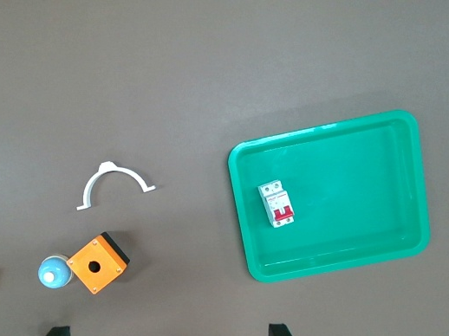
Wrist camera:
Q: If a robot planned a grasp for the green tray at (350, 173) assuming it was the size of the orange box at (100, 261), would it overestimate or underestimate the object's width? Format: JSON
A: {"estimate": "underestimate"}
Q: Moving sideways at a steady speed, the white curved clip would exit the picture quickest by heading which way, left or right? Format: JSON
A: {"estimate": "left"}
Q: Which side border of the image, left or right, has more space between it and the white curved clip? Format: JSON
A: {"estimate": "right"}
